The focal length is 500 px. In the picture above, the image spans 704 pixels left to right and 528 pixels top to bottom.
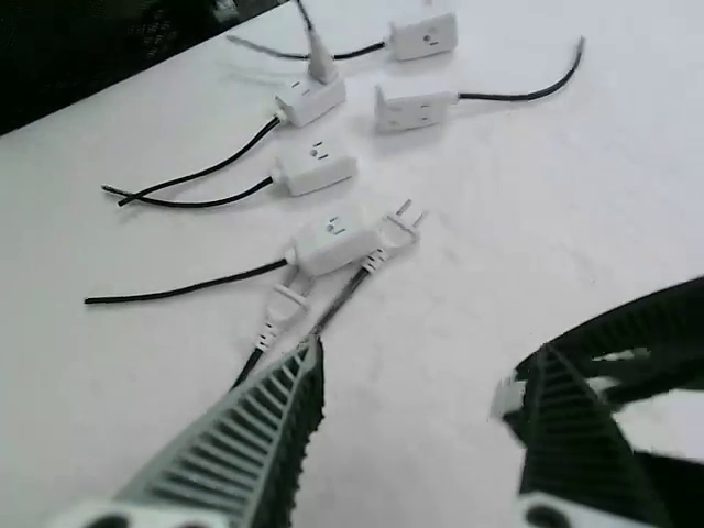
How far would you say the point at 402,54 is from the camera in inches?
12.57

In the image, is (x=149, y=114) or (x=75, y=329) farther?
(x=149, y=114)

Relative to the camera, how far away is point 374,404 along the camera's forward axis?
0.243 metres

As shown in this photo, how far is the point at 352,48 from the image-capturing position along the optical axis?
332 mm

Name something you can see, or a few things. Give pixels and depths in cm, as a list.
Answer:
- loose plug (396, 226): 28.0 cm
- counter (572, 220): 27.0 cm
- socket (331, 243): 27.4 cm

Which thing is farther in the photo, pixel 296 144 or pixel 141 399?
pixel 296 144

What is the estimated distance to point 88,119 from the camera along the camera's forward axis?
1.082 feet

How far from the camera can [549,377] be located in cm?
10.5

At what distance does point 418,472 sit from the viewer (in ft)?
0.752

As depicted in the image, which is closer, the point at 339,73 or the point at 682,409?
the point at 682,409

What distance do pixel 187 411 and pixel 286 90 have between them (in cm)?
19.9

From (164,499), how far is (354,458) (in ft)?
0.561

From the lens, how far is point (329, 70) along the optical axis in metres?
0.318

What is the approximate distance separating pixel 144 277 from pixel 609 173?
10.47 inches

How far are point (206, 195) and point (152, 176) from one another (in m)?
0.038

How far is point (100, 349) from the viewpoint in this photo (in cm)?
26.9

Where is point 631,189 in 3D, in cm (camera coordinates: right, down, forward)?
(15.9, -3.7, 27.4)

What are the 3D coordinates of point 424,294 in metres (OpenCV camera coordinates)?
(0.044, 0.019, 0.263)
